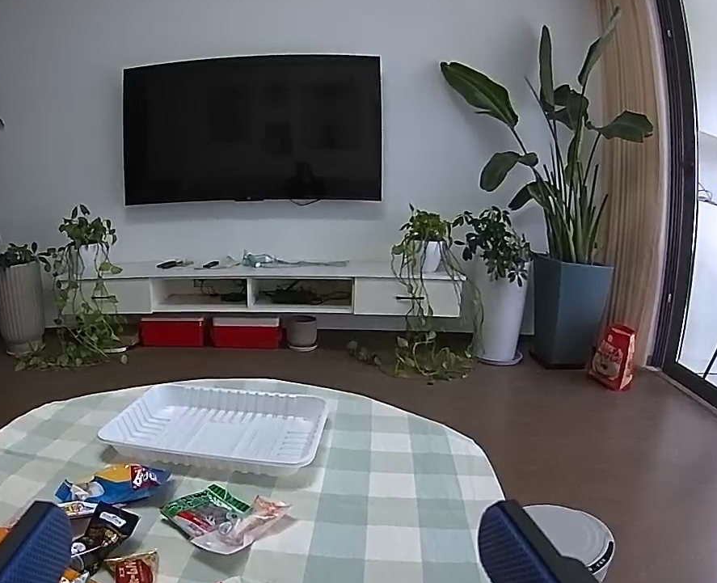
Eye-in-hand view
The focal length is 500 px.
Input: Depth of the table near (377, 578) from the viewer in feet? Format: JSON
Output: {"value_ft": 1.2}
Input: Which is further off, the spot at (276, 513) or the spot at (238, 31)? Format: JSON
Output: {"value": "spot at (238, 31)"}
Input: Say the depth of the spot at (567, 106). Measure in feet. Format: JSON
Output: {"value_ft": 7.2}
